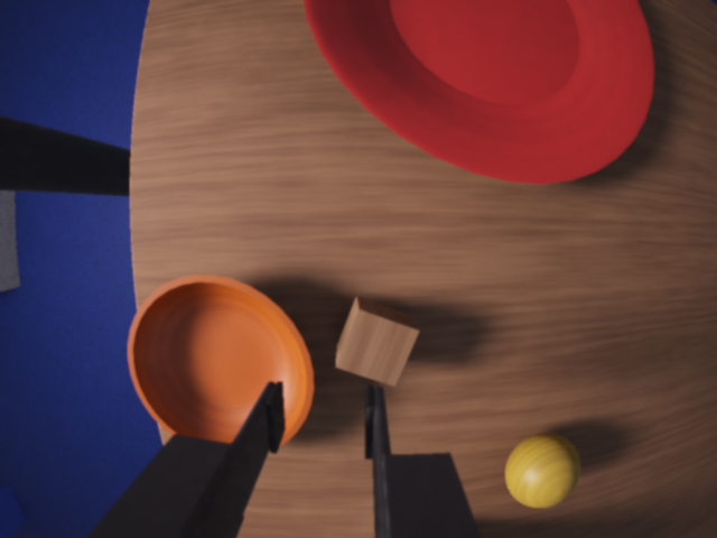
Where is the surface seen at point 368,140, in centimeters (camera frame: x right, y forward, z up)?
(0.4, 15.8, 5.7)

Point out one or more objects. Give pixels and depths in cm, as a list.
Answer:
- ball [542,470]: 14.7 cm
- plate [496,79]: 15.1 cm
- bowl [215,356]: 16.6 cm
- cube [375,341]: 14.4 cm

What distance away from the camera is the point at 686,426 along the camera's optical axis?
0.191 meters

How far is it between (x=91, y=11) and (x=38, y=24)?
0.340m

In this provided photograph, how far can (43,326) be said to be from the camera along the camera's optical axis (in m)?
1.078

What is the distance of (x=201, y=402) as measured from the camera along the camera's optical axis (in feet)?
0.550

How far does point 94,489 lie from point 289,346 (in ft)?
6.128

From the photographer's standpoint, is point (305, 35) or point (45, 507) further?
point (45, 507)

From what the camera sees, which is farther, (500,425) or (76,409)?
(76,409)

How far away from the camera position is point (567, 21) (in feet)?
0.481

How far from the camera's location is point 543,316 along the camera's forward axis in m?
0.172

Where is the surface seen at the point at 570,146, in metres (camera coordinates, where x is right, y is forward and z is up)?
(0.098, 0.144, 0.057)

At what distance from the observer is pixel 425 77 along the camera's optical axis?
0.148 meters

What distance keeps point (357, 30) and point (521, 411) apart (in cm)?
20.8

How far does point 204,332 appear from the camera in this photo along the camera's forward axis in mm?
164

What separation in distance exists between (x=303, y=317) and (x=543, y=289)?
120mm

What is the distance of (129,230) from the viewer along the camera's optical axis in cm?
104.4
